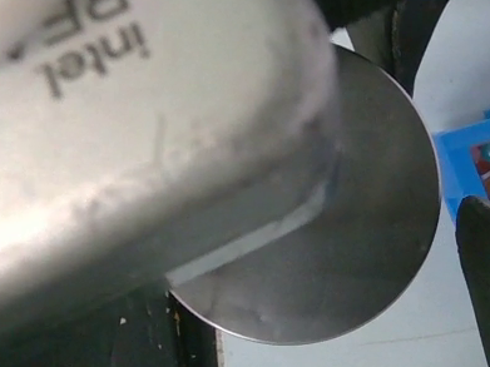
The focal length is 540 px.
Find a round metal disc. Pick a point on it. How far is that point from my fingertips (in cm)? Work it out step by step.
Where the fingertips would meet: at (293, 207), depth ≈ 14.9 cm
Round metal disc: at (308, 288), depth ≈ 14.3 cm
Ahead = object depth - fingertip depth = 14.3 - 14.9 = -0.6 cm
Right of the fingertips ≈ 0.4 cm
Down from the fingertips ≈ 2.1 cm
Total distance = √(ahead² + right² + down²) = √((-0.6)² + 0.4² + 2.1²) = 2.2 cm
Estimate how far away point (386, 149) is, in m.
0.141
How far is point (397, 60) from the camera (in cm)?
14.3
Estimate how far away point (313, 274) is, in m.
0.142
